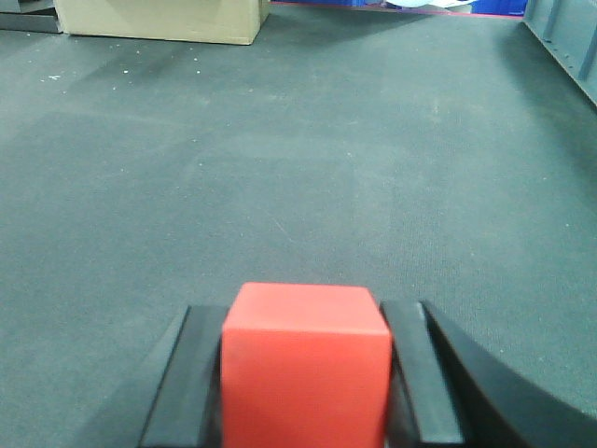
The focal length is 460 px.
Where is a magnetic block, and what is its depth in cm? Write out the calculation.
Location: (308, 347)
Edges: (222, 365), (389, 365)
Span in pixels = 389 - 222 = 167 px
True span ≈ 3.3 cm
Depth = focal length · true span / span in pixels = 460 · 3.3 / 167 = 9.1 cm
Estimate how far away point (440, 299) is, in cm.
46.1
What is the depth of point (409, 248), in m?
0.518
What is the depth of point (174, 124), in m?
0.749
